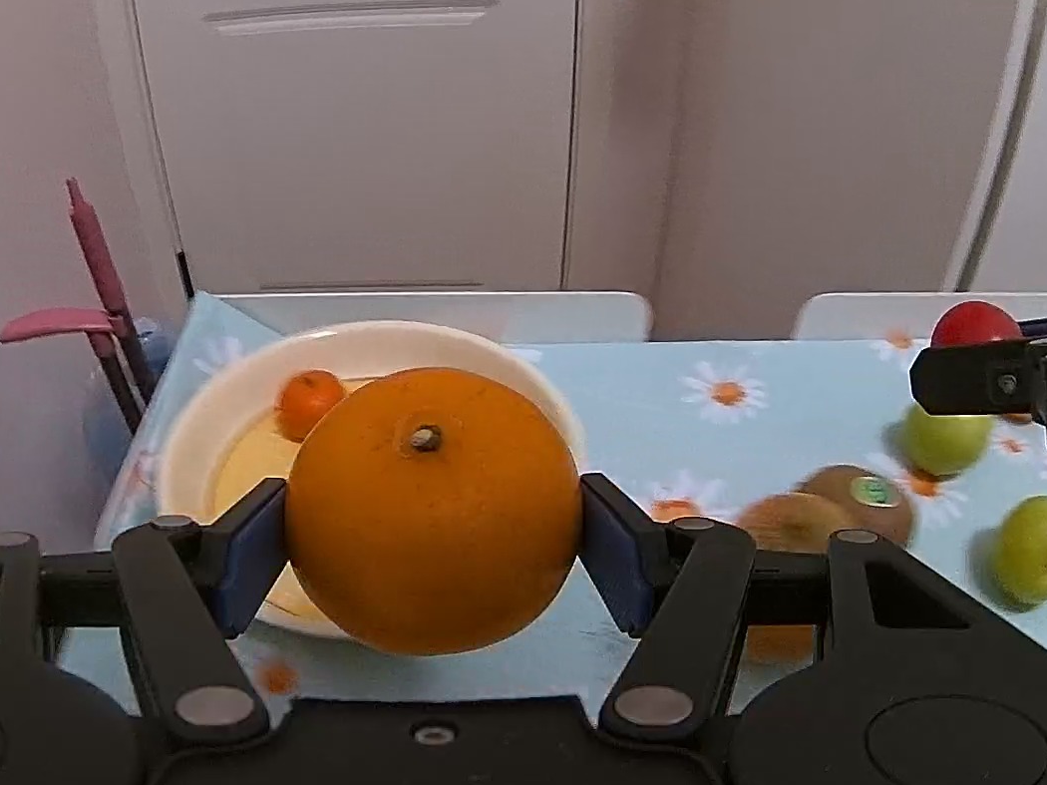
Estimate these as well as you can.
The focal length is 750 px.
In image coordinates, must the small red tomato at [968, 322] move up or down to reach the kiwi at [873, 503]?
Down

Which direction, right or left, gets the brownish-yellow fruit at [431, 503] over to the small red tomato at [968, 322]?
Right

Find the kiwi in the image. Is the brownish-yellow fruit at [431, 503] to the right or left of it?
Left

